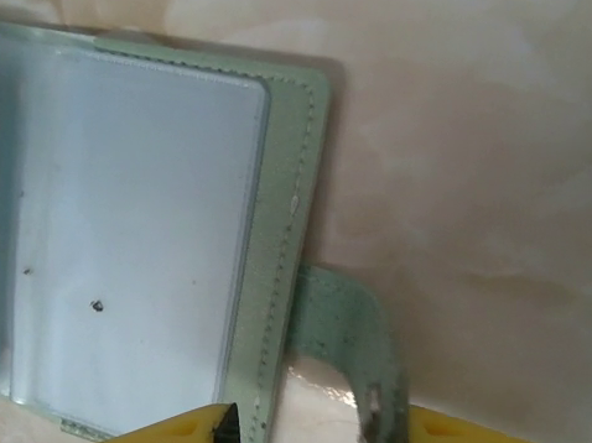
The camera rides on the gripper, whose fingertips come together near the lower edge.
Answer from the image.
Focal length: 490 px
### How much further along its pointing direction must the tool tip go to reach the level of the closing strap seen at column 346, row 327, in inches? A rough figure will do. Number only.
1

